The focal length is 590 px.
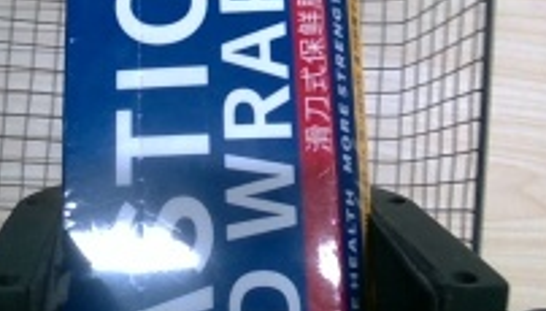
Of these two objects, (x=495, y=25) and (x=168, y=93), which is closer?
(x=168, y=93)

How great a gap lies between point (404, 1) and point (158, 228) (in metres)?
0.343

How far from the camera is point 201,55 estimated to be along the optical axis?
0.089 meters

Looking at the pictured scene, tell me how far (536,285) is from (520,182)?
2.55 inches

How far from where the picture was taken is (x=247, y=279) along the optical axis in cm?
8.2

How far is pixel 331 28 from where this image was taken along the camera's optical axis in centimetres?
9.2

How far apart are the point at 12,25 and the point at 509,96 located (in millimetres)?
311

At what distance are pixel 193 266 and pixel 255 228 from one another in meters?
0.010

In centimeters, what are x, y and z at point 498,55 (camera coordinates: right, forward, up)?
(13.7, 40.6, 6.1)

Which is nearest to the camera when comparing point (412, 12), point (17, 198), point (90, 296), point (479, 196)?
point (90, 296)

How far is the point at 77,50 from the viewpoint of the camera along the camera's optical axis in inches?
3.44

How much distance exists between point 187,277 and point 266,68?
0.107 ft

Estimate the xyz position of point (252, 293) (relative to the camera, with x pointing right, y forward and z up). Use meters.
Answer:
(-0.003, 0.081, -0.019)

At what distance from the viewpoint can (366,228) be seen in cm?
9.0

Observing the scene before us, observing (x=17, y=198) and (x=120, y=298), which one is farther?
(x=17, y=198)

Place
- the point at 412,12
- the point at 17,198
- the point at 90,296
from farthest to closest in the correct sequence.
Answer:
the point at 412,12
the point at 17,198
the point at 90,296

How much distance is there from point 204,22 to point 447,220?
1.077 ft

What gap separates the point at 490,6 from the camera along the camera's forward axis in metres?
0.272

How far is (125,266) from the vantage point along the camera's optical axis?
0.081 meters

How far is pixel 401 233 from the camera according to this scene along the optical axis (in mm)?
88

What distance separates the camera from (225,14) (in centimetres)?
9.0

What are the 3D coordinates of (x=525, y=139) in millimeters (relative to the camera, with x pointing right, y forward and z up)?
(154, 405, 9)

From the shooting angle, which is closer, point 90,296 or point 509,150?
point 90,296
